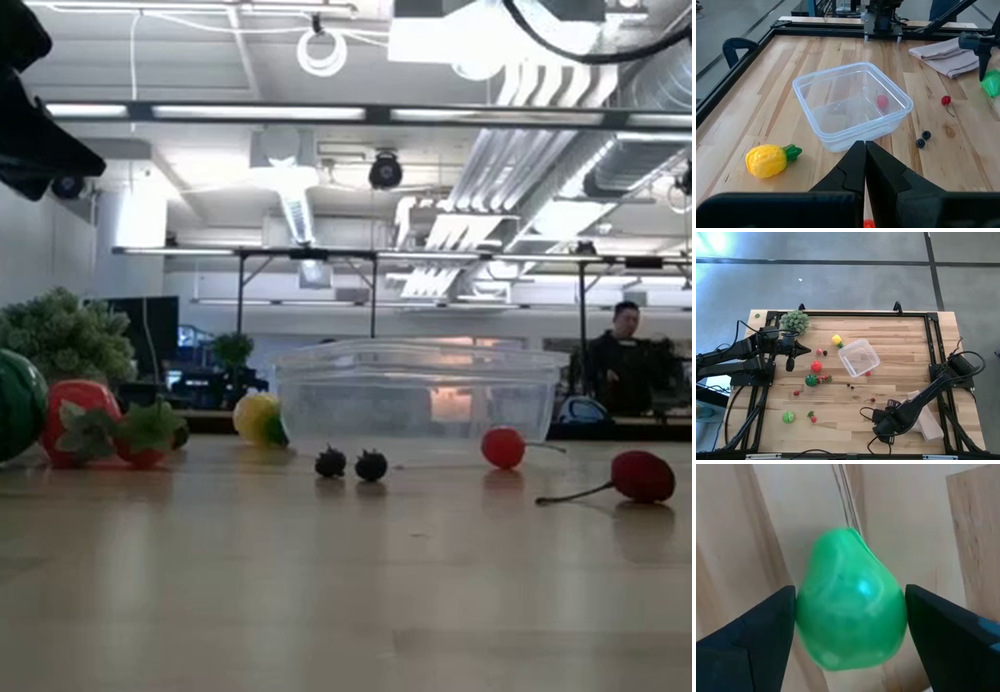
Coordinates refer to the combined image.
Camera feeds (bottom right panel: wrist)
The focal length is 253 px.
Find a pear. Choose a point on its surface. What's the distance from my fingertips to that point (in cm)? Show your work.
Where the fingertips would meet: at (852, 596), depth: about 10.9 cm
Pear: at (850, 599), depth: about 9.2 cm
Forward = object depth - fingertip depth = 9.2 - 10.9 = -1.7 cm
Right of the fingertips: about -0.2 cm
Down from the fingertips: about -0.2 cm
Distance = sqrt(forward^2 + right^2 + down^2) = sqrt((-1.7)^2 + (-0.2)^2 + (-0.2)^2) = 1.7 cm
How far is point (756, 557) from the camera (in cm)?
13.7
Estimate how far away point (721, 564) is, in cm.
14.0
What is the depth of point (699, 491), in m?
0.130
